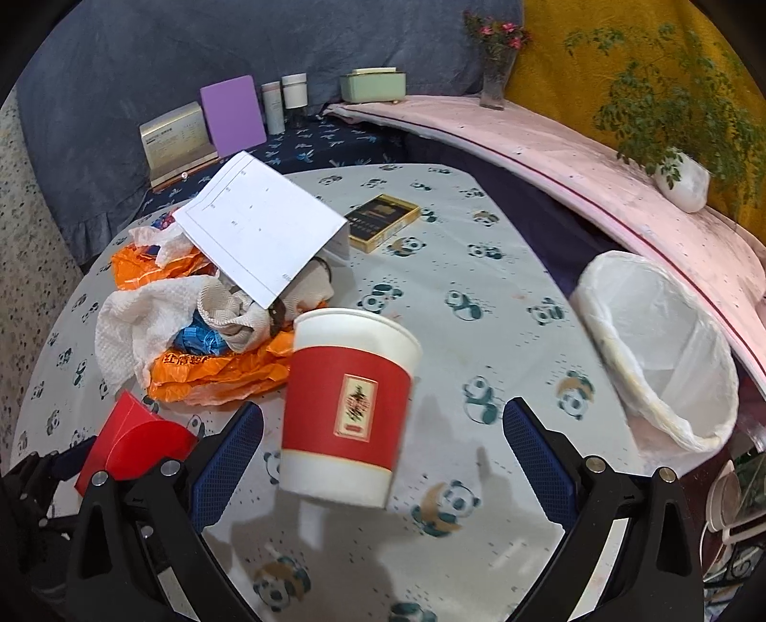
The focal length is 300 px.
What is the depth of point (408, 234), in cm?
29.7
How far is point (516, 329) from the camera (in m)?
0.210
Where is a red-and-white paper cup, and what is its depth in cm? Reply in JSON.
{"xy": [354, 361], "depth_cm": 13.0}
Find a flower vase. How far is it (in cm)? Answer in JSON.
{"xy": [490, 95], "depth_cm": 81.5}
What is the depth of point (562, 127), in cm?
75.6
